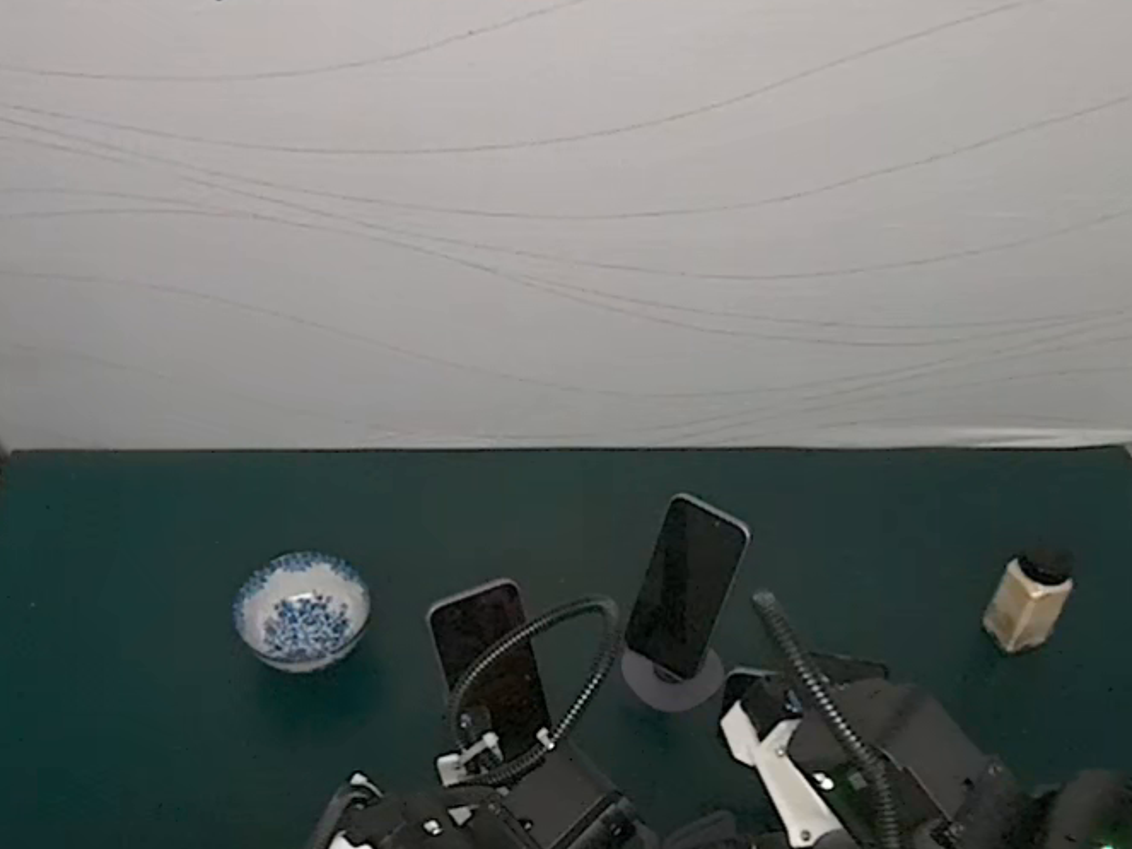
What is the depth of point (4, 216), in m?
1.064
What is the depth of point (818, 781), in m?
0.561
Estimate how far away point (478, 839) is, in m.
0.640
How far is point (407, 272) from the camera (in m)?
1.109
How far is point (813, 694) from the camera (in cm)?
52.9
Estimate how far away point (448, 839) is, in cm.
59.6
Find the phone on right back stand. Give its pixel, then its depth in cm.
(692, 562), 110.1 cm
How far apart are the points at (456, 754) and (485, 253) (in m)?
0.536
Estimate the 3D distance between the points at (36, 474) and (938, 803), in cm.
100.0
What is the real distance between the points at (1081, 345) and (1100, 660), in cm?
30.6
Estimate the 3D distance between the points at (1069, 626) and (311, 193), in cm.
74.6
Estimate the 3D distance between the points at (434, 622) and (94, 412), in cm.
53.9
